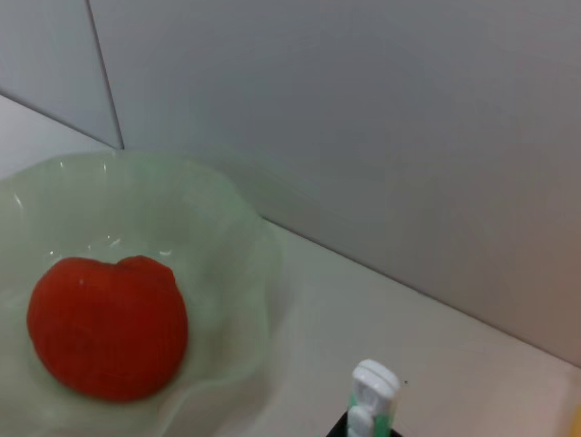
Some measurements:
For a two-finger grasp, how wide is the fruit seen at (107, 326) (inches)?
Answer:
3.4 inches, roughly.
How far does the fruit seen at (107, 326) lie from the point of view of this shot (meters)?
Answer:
Depth: 0.319 meters.
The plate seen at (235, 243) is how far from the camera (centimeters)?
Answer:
It's roughly 38.5 centimeters from the lens.
